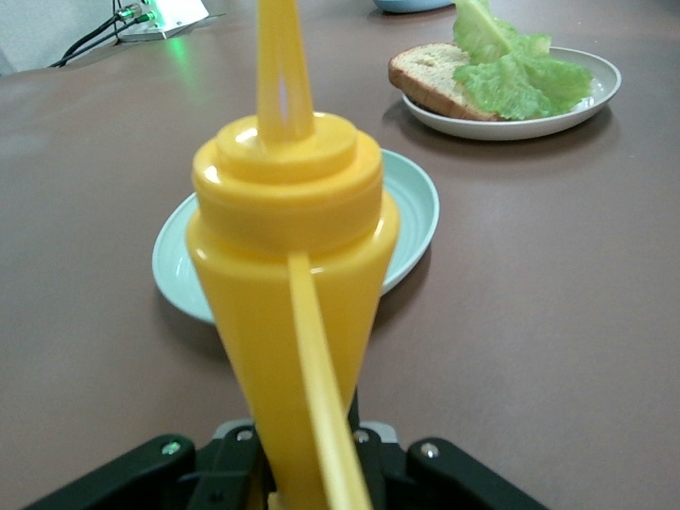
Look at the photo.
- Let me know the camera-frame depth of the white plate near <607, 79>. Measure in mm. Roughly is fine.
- 379 mm
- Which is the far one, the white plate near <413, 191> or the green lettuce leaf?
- the green lettuce leaf
